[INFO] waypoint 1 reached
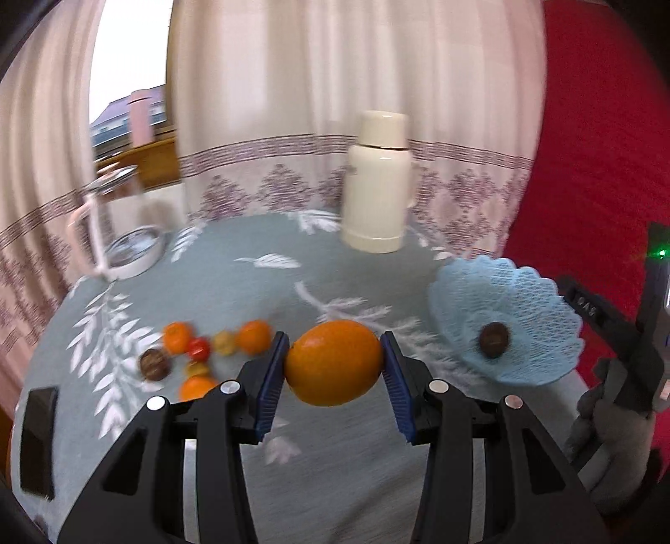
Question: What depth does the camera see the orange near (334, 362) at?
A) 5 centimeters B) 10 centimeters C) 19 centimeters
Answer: B)

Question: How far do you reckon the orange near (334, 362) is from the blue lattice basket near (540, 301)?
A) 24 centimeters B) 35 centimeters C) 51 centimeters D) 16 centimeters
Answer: B)

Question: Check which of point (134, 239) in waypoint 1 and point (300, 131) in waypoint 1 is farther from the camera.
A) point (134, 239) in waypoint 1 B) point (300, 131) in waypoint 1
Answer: B)

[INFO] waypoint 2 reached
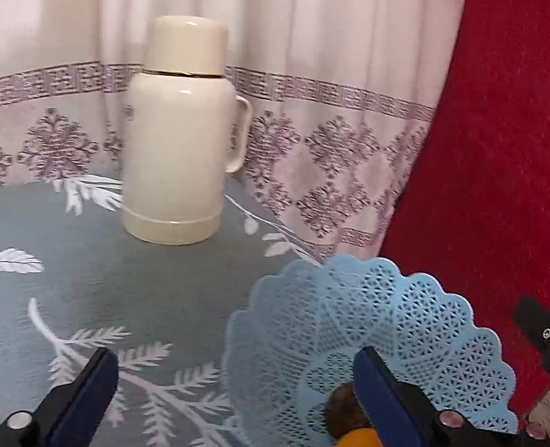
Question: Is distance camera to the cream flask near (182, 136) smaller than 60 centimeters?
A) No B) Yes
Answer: B)

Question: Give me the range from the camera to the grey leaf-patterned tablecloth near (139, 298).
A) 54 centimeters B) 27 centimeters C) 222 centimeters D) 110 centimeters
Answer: B)

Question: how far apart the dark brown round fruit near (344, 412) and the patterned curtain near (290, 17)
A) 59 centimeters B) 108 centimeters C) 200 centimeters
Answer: A)

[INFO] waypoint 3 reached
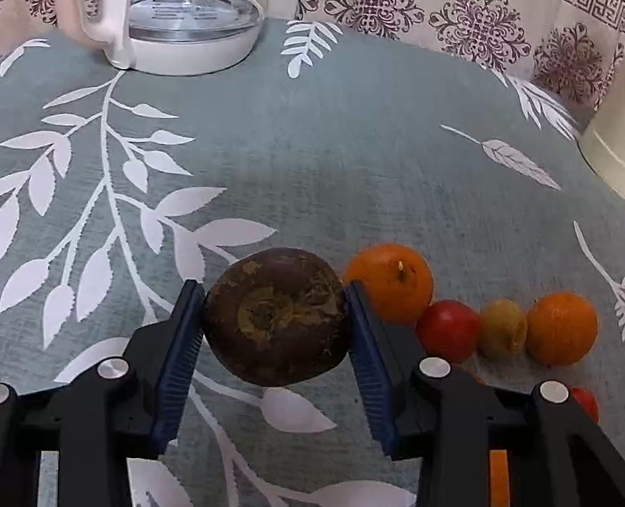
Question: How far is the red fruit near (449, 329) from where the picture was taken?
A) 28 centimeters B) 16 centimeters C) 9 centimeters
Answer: B)

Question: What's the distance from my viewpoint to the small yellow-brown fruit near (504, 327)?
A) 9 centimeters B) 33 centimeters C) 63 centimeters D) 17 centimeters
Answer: D)

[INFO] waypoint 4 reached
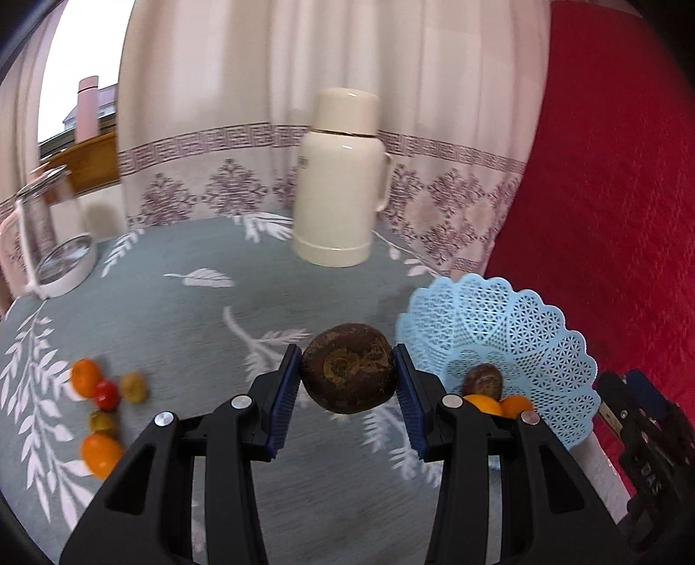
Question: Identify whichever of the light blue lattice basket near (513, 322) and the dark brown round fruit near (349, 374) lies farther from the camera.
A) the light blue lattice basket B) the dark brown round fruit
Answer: A)

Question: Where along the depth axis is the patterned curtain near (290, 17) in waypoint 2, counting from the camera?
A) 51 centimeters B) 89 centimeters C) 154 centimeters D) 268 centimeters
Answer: A)

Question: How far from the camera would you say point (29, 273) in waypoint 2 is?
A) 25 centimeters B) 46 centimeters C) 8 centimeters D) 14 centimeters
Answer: A)

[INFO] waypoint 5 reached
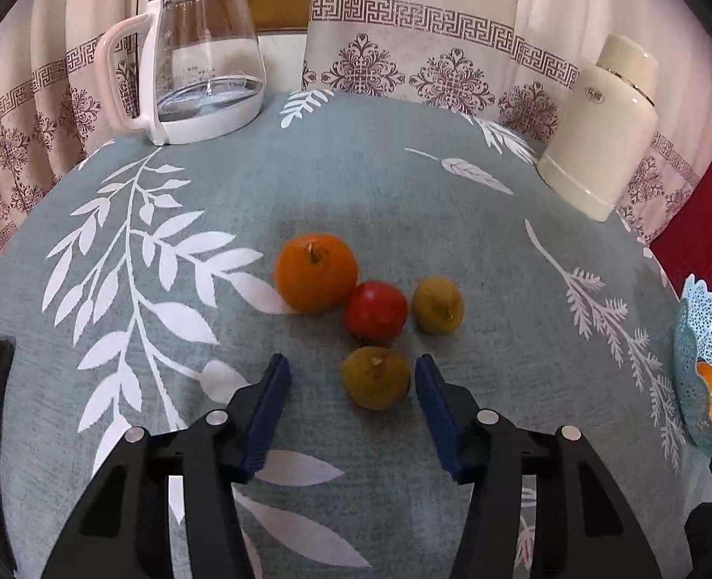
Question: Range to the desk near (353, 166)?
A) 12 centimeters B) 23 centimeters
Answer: B)

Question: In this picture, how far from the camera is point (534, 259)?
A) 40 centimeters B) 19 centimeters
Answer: B)

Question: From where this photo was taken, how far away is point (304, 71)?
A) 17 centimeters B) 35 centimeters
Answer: B)

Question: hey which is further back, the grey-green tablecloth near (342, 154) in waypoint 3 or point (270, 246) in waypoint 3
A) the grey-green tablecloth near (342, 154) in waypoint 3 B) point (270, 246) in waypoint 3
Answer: A)

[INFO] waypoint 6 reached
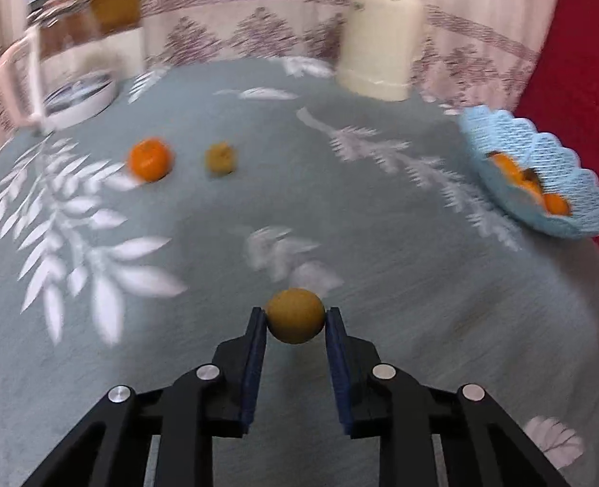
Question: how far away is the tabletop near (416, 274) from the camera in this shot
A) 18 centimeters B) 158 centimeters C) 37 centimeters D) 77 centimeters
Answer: A)

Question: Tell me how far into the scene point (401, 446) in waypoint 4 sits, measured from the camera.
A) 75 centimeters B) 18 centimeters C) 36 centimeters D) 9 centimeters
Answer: B)

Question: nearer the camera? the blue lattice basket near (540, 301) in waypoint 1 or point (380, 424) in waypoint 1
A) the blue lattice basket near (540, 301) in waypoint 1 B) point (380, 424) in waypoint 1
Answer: B)

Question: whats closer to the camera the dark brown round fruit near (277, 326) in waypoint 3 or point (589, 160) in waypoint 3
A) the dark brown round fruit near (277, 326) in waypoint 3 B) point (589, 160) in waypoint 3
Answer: A)

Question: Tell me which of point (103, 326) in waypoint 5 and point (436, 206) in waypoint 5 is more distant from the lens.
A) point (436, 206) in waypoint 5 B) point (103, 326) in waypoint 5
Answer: A)

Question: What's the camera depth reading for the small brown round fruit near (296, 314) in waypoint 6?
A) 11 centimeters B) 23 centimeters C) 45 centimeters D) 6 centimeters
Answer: A)

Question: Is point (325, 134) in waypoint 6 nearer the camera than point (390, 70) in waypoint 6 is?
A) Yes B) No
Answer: A)

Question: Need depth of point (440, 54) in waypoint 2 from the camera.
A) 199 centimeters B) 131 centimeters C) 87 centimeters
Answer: C)

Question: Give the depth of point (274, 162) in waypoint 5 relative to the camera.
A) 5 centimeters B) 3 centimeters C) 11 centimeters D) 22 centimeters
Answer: D)

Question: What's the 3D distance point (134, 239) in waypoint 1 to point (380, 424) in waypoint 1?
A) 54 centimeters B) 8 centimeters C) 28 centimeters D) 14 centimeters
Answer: A)

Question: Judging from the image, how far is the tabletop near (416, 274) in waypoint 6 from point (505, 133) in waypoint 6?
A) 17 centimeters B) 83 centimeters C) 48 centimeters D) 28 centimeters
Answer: D)

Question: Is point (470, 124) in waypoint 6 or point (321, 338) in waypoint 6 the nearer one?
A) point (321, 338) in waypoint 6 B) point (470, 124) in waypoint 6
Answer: A)

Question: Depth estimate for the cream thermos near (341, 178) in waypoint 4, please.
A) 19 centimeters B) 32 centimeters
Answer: B)

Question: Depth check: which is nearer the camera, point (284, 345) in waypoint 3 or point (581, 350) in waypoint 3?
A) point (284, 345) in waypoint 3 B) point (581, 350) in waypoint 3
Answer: A)

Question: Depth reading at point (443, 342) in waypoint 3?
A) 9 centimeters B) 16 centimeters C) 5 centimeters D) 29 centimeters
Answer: B)

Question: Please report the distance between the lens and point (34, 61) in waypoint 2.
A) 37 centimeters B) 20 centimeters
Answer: A)

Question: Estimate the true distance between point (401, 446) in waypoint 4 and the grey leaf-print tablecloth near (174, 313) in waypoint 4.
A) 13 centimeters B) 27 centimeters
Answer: B)

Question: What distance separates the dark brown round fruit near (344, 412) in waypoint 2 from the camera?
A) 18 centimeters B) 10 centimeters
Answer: A)

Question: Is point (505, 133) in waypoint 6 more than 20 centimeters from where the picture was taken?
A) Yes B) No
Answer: A)

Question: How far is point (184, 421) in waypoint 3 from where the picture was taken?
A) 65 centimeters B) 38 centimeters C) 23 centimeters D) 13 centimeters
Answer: D)

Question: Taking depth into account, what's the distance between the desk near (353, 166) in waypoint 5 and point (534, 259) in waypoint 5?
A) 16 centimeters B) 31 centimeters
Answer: A)

